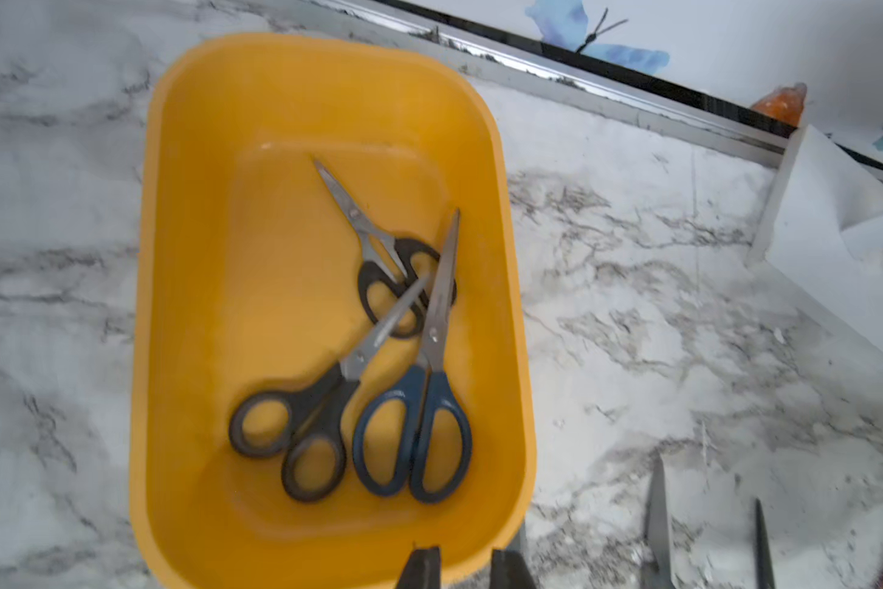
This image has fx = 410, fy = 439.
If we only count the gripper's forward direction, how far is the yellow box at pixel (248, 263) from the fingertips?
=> Roughly 17.1 cm
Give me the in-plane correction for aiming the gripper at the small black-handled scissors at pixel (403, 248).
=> 3.8 cm left, 1.8 cm up
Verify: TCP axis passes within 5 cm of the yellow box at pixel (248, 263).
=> No
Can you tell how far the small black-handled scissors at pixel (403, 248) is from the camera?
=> Roughly 26.2 cm
